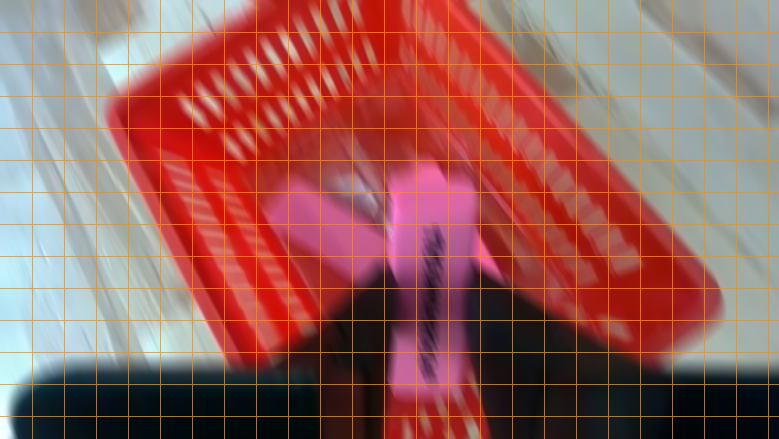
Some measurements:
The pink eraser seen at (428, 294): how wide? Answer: 0.017 meters
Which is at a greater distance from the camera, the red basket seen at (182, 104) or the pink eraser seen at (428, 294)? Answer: the red basket
